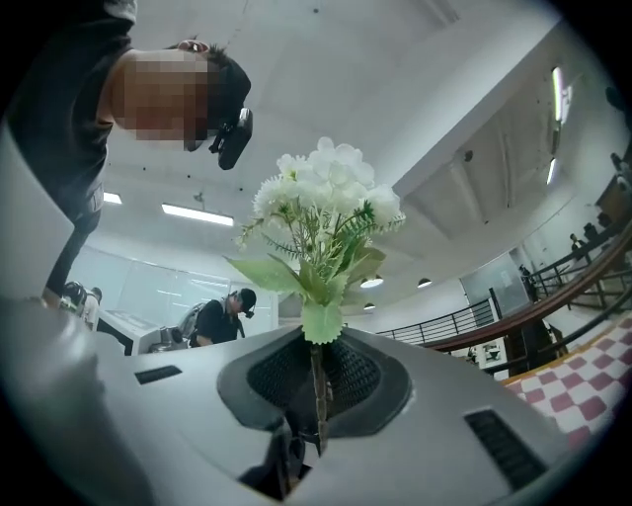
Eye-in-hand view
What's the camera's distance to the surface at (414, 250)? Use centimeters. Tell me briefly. Approximately 426cm.
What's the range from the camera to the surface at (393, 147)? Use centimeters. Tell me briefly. Looks like 107cm.
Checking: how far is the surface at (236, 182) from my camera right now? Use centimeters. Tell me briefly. Roughly 225cm from the viewpoint.
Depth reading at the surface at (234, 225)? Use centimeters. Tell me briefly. Approximately 293cm.
